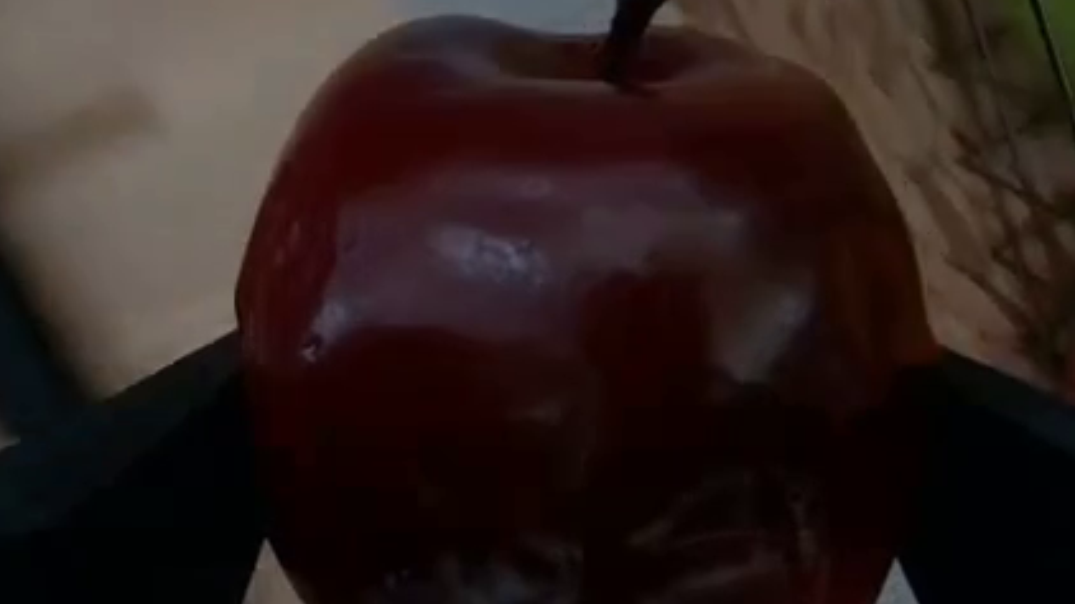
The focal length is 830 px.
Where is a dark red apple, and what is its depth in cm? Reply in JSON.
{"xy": [582, 302], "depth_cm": 6.8}
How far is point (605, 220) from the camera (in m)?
0.069
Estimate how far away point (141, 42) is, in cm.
20.7
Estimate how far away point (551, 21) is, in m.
0.206
